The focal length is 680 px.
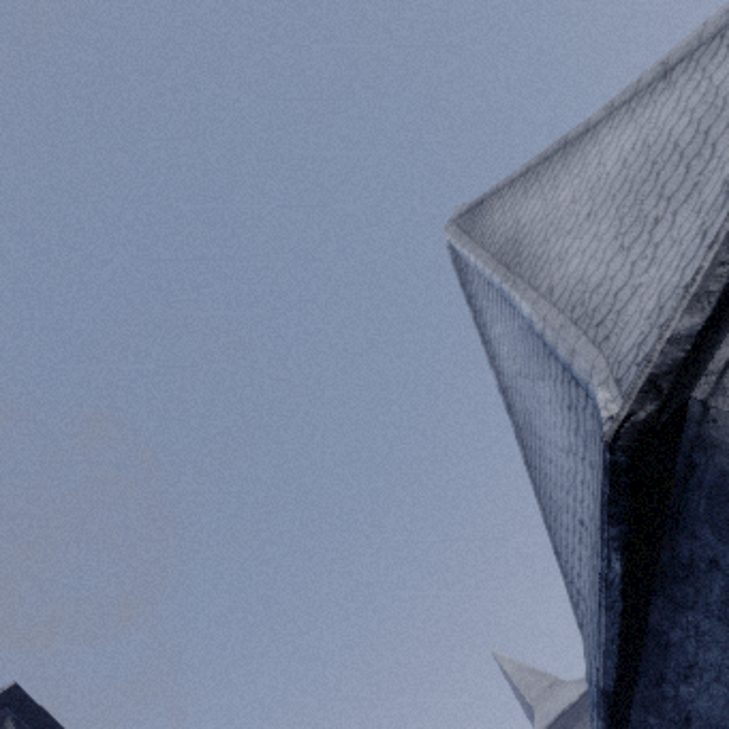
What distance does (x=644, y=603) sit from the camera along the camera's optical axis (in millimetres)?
3282

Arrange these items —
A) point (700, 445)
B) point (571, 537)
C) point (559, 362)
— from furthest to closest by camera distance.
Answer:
point (571, 537)
point (559, 362)
point (700, 445)

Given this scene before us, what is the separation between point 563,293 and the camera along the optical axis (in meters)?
4.39

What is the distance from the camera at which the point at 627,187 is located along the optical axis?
14.0 feet

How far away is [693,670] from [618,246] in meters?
2.38

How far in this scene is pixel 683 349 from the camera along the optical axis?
106 inches

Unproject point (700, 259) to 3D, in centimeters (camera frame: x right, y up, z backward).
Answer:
(144, 43, -291)

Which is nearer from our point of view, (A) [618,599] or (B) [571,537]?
(A) [618,599]

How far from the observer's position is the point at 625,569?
3.14 m

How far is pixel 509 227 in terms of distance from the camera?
6.09 meters

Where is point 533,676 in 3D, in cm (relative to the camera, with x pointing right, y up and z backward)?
(767, -1409, -2832)

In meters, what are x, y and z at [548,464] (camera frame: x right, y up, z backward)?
(1.40, -0.77, -4.97)

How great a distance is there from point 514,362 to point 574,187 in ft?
4.56

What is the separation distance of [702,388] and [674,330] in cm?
26

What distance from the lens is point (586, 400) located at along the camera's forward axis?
3.67m

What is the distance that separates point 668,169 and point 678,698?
2.93 m

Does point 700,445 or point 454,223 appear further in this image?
point 454,223

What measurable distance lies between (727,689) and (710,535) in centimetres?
96

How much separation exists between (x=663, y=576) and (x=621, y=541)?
367 mm

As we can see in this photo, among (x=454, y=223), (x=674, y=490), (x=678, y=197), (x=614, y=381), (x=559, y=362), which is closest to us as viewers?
(x=674, y=490)

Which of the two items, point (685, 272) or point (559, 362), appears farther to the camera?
point (559, 362)

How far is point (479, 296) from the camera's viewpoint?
6633 mm

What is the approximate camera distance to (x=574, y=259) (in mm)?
4499
